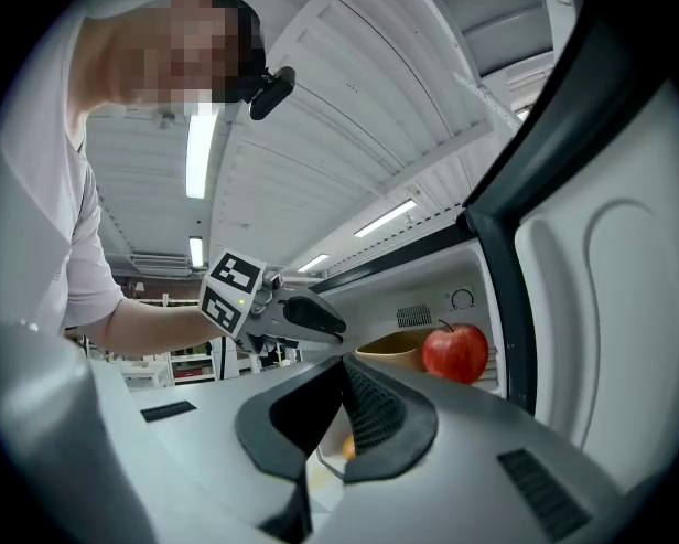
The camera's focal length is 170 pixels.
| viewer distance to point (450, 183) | 2.3 m |
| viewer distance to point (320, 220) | 2.9 m |
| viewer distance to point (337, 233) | 3.2 m |
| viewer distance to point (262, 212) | 2.4 m |
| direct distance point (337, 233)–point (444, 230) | 3.1 m |
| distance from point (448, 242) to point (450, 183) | 3.1 m |
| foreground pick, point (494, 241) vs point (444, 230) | point (494, 241) |
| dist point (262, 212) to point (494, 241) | 2.8 m |
